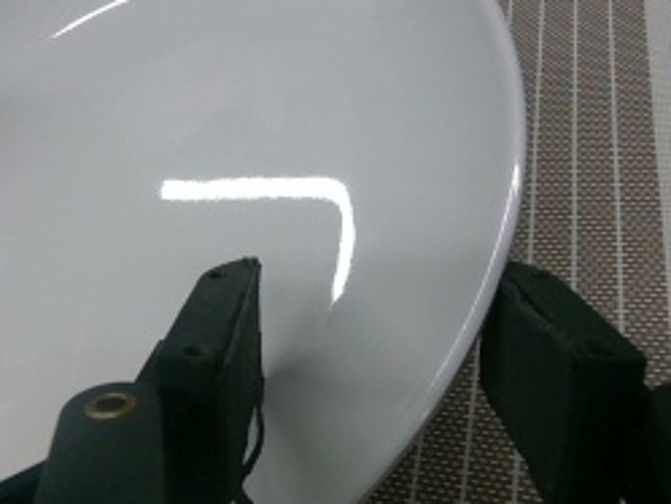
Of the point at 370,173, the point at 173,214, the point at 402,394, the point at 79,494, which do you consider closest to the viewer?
the point at 79,494

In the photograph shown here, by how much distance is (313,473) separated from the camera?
0.262 feet

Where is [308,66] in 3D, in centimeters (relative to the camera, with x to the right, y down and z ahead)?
(-0.6, -4.2, 13.3)

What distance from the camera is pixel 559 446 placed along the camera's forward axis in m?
0.071

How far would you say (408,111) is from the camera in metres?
0.106

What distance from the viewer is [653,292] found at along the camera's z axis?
169 mm

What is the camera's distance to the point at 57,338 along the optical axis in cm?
12.6

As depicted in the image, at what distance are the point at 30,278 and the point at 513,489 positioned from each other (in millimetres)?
132

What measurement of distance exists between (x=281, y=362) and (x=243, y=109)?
0.071m

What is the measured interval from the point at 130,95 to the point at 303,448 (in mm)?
120

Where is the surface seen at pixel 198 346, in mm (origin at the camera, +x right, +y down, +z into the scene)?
(-17, 11, 70)

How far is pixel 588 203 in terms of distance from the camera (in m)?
0.190

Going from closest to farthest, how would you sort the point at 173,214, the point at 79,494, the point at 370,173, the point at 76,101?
the point at 79,494
the point at 370,173
the point at 173,214
the point at 76,101

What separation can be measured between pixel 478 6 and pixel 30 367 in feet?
0.373

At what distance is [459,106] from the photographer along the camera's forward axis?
99 millimetres

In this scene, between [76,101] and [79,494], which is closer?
[79,494]

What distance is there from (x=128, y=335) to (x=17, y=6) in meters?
0.124

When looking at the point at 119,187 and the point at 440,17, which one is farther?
the point at 119,187

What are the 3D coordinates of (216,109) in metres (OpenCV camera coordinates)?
(-0.030, -0.036, 0.147)

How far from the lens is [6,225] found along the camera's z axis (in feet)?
0.504

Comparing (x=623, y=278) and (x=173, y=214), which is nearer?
(x=173, y=214)

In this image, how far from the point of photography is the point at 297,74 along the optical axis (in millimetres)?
134

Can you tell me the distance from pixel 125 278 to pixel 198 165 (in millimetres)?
32
